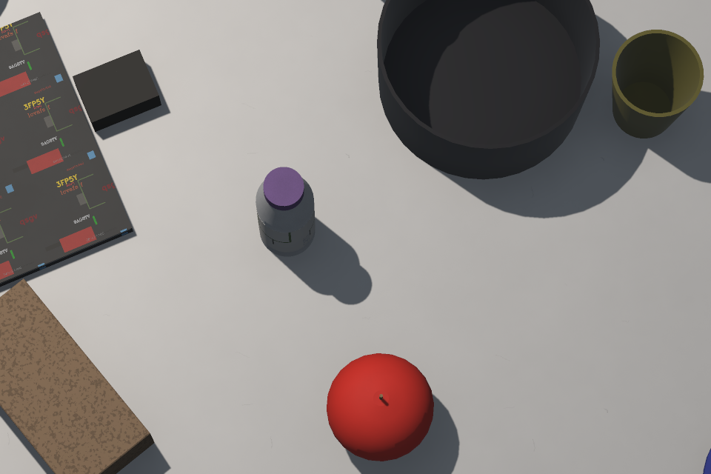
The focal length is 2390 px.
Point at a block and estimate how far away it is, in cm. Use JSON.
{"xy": [117, 90], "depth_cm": 188.1}
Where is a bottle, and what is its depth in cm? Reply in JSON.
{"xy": [285, 212], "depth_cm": 177.2}
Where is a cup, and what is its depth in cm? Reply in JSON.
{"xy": [654, 81], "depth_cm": 190.4}
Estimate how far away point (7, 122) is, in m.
1.89
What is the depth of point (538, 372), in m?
1.85
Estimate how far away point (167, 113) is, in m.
1.90
